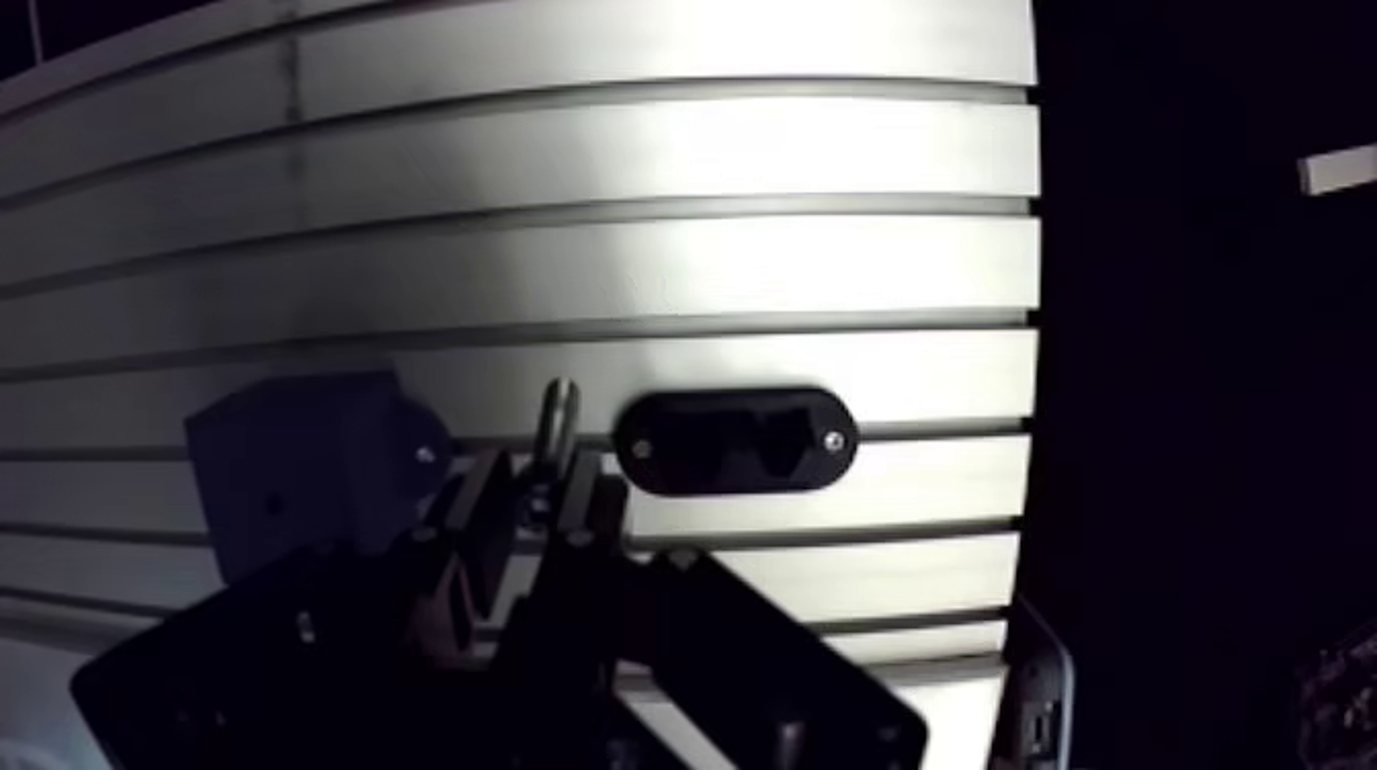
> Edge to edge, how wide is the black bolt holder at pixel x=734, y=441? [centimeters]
4.4 cm
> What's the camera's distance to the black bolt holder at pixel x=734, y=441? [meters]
0.317 m
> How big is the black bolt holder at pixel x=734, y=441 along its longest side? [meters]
0.104 m
